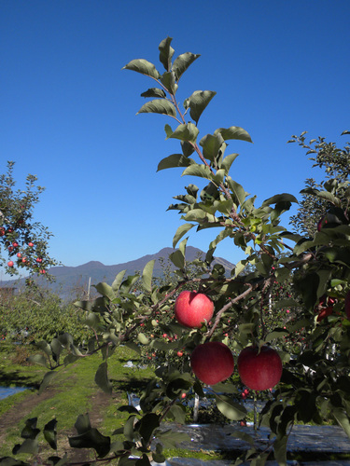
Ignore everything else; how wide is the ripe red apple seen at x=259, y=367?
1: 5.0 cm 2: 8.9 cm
2: 8.9 cm
